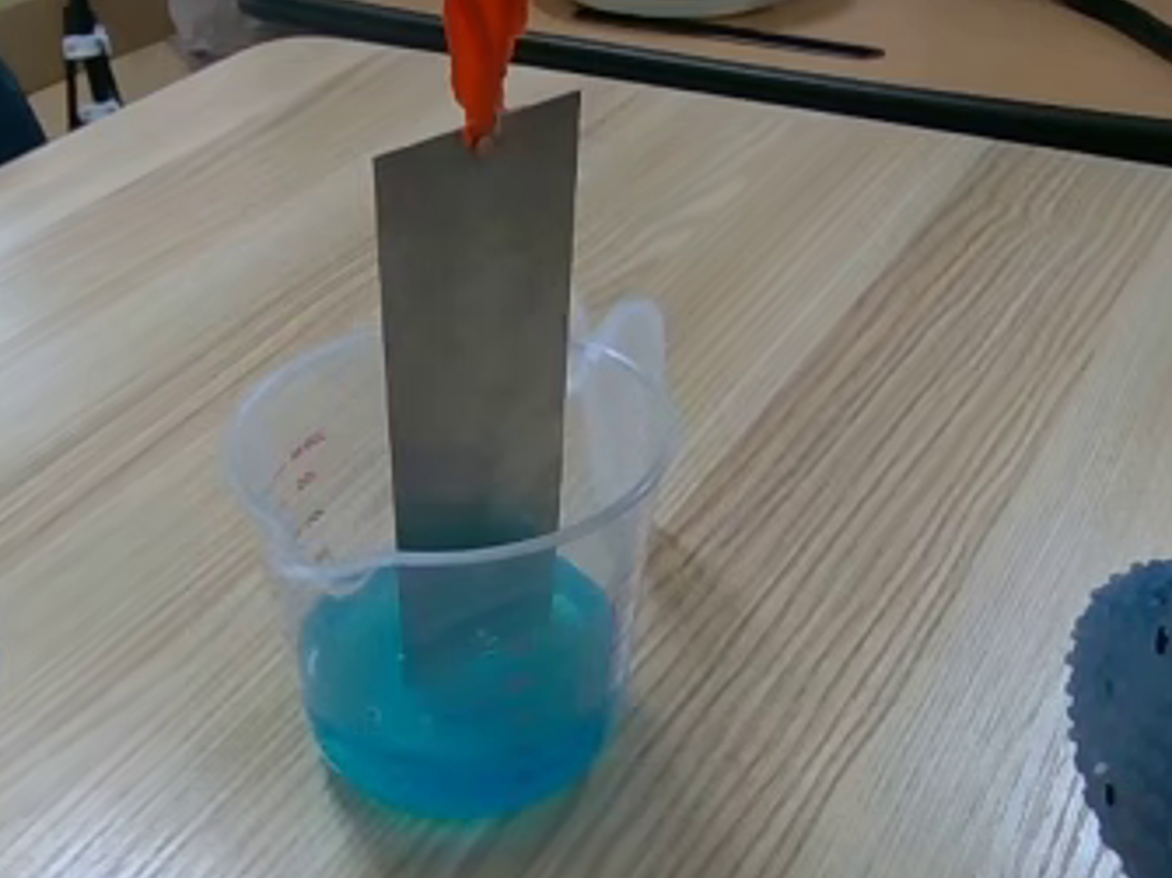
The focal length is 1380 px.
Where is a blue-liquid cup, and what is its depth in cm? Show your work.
Location: (474, 722)
Edges: (273, 572), (637, 583)
Apparent span = √((637 - 273)² + (583 - 572)²) = 364 px
Actual span ≈ 7.6 cm
Distance from the camera = focal length × actual span / apparent span = 1380 × 7.6 / 364 = 28.8 cm
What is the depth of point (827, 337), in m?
0.471
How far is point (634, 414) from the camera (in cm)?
30.4
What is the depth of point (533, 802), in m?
0.311
